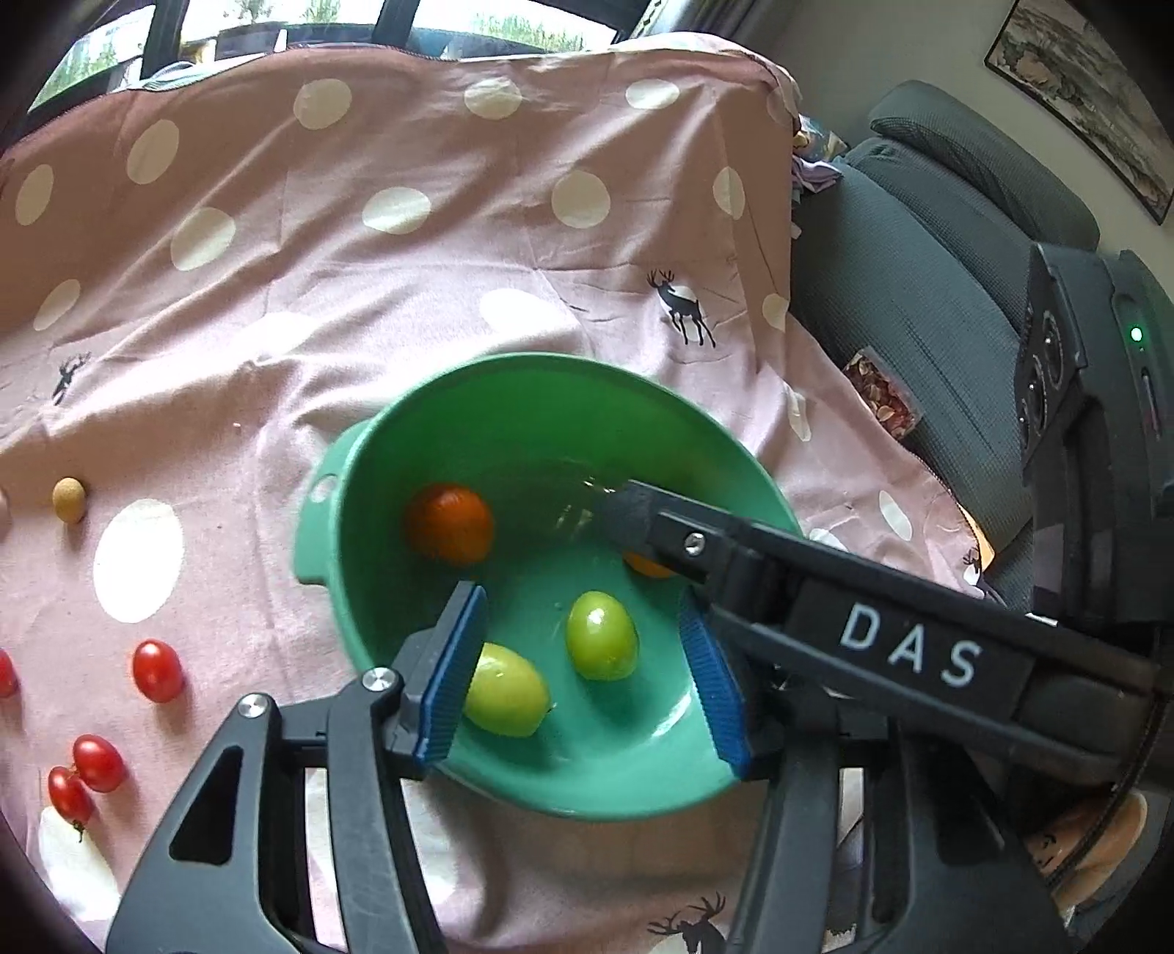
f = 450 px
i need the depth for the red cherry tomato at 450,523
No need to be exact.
approximately 186 millimeters
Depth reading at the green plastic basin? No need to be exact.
approximately 240 millimeters
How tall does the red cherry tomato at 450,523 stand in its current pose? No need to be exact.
approximately 36 millimeters
